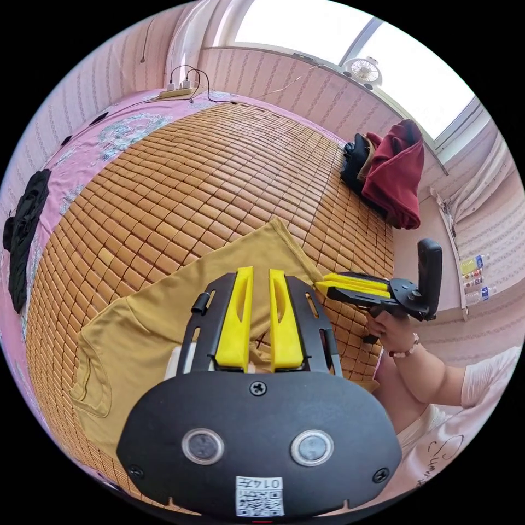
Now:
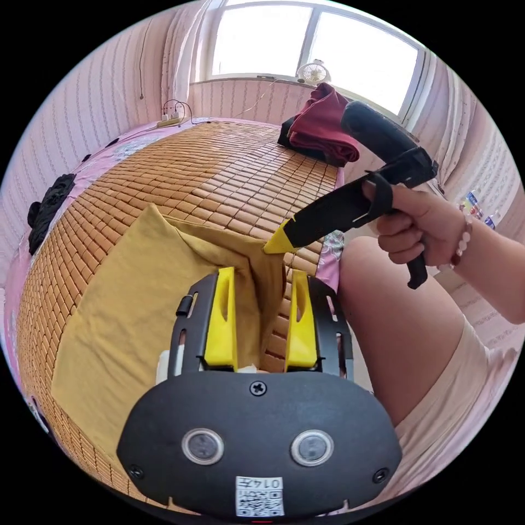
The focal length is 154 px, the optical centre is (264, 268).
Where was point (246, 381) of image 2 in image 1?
on the gripper
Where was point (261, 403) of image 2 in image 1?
on the gripper
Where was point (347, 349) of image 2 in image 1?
on the gripper
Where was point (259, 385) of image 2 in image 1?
on the gripper
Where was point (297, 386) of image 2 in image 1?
on the gripper
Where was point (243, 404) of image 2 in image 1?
on the gripper
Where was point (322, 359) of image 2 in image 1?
on the gripper
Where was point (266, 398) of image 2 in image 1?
on the gripper
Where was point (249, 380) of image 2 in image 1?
on the gripper
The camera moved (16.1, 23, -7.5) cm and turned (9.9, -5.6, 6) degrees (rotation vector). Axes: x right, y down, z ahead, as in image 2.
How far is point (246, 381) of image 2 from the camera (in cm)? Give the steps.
Match in image 1: it moves with the camera, so can't triangulate
Estimated depth ≈ 4.7 cm
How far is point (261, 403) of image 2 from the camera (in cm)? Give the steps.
Match in image 1: it moves with the camera, so can't triangulate
Estimated depth ≈ 4.1 cm
